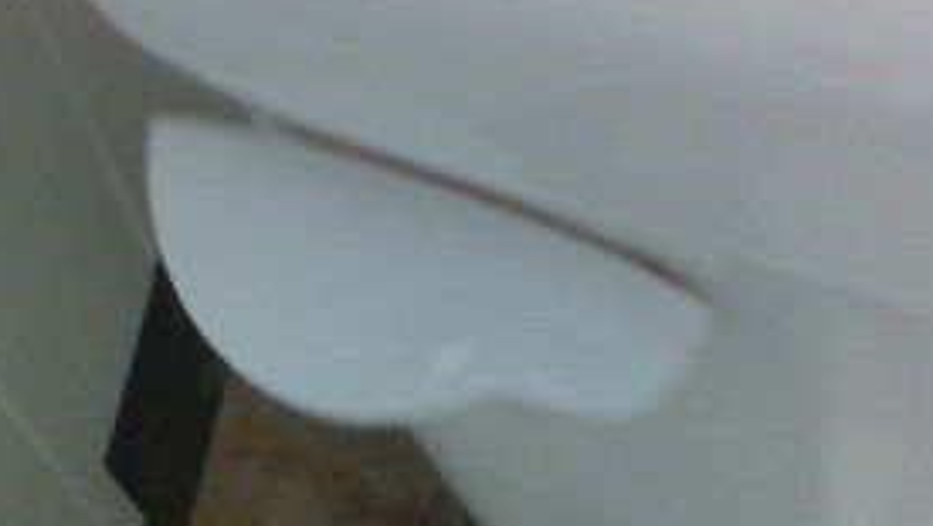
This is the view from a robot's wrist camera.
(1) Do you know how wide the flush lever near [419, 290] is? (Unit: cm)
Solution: 3.1 centimeters
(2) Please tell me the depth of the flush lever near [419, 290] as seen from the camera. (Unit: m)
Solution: 0.253 meters
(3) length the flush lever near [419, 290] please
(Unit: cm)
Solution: 6.8 centimeters
